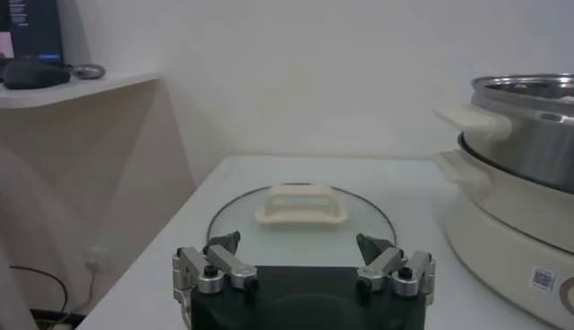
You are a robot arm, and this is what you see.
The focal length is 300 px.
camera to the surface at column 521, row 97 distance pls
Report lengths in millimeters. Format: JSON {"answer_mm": 265}
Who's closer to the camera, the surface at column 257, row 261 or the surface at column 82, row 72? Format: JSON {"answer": "surface at column 257, row 261"}
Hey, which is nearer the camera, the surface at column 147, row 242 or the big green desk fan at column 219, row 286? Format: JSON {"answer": null}
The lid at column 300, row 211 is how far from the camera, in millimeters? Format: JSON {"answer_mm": 430}
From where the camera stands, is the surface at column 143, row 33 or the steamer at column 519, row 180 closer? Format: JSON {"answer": "steamer at column 519, row 180"}
